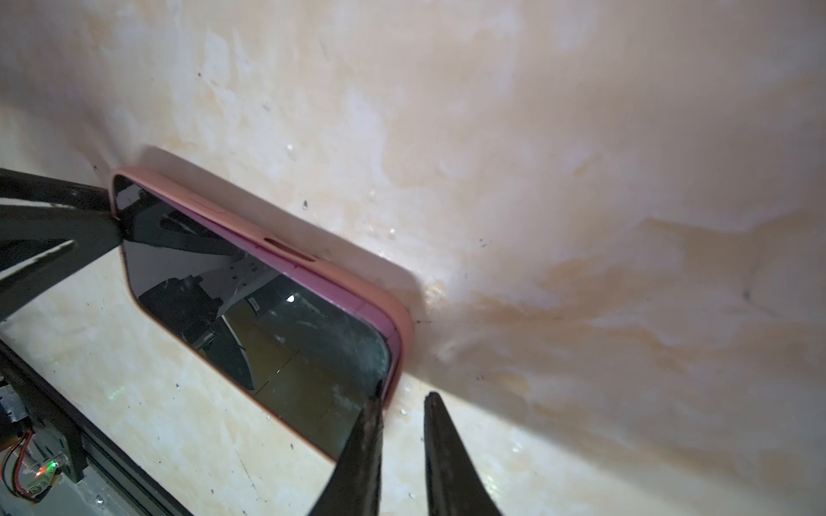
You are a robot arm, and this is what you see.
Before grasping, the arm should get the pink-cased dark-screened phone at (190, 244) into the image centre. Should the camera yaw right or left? left
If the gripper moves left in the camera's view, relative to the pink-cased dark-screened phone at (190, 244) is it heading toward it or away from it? toward it
